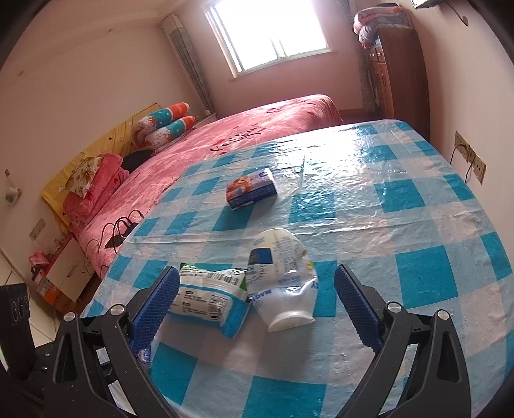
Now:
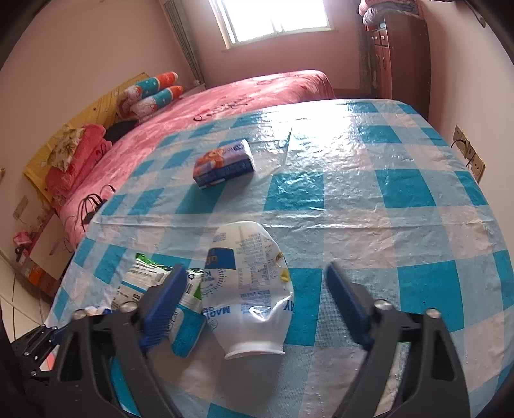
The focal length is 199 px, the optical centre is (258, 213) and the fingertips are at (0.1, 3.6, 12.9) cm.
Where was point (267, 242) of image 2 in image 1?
[295, 242]
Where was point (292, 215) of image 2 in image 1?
[311, 225]
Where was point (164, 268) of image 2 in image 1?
[210, 271]
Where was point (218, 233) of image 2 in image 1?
[258, 238]
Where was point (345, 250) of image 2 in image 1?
[353, 245]
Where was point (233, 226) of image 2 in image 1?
[269, 232]
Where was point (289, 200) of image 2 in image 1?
[308, 213]
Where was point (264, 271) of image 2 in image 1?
[294, 263]
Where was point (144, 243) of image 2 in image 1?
[185, 256]
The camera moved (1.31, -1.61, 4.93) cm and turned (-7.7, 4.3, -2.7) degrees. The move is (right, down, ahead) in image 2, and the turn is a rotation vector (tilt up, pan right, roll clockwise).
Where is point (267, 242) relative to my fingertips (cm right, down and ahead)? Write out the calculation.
Same point in image 1: (295, 242)
Lens distortion: small
Corrected for the turn = (295, 242) rotated by (7.7, -4.3, 2.7) degrees = (279, 216)
Parallax in y = 216 - 242 = -26 px
Pixels from centre = 216 - 213 = 3 px
Depth = (focal length * move down - pixels from centre * move ahead) / parallax = (199 * (-1.61) - 3 * 4.93) / (-26) = (-320.39 - 14.79) / (-26) = -335.18 / (-26) = 12.9 cm
Right of the camera = (x - centre x) * depth / focal length = (267 - 258) * 12.9 / 199 = 0.6 cm
Down from the camera = (y - centre y) * depth / focal length = (242 - 213) * 12.9 / 199 = 1.9 cm
From the fingertips = (right, down, depth) - fingertips = (0.6, 1.9, 12.9) - (0.1, 3.6, 12.9) = (0.5, -1.7, 0.0) cm
Would the fingertips close on that exact spot? maybe
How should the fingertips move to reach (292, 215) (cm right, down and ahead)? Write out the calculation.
Same point in image 1: (311, 225)
Lens distortion: small
Corrected for the turn = (311, 225) rotated by (7.7, -4.3, 2.7) degrees = (295, 200)
Parallax in y = 200 - 215 = -15 px
Pixels from centre = 200 - 213 = -13 px
Depth = (focal length * move down - pixels from centre * move ahead) / parallax = (199 * (-1.61) - (-13) * 4.93) / (-15) = (-320.39 - (-64.09)) / (-15) = -256.3 / (-15) = 17.1 cm
Right of the camera = (x - centre x) * depth / focal length = (292 - 258) * 17.1 / 199 = 2.9 cm
Down from the camera = (y - centre y) * depth / focal length = (215 - 213) * 17.1 / 199 = 0.2 cm
From the fingertips = (right, down, depth) - fingertips = (2.9, 0.2, 17.1) - (0.1, 3.6, 12.9) = (2.8, -3.4, 4.2) cm
Would the fingertips close on that exact spot? no
